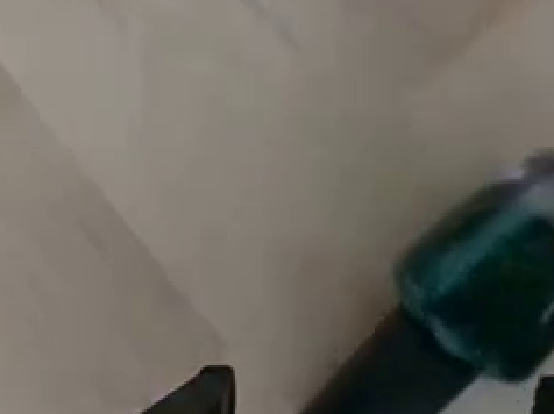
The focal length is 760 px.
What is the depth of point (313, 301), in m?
0.126
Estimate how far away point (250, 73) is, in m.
0.116
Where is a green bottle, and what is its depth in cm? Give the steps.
Location: (503, 270)
Edges: (396, 285), (506, 381)
Size in pixels = √((506 - 396)² + (381 - 285)²) = 146 px
Actual size ≈ 2.1 cm
Depth = focal length × actual size / size in pixels = 760 × 2.1 / 146 = 10.9 cm
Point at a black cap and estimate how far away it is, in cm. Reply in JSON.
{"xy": [401, 375], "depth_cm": 11.4}
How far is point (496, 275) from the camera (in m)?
0.106
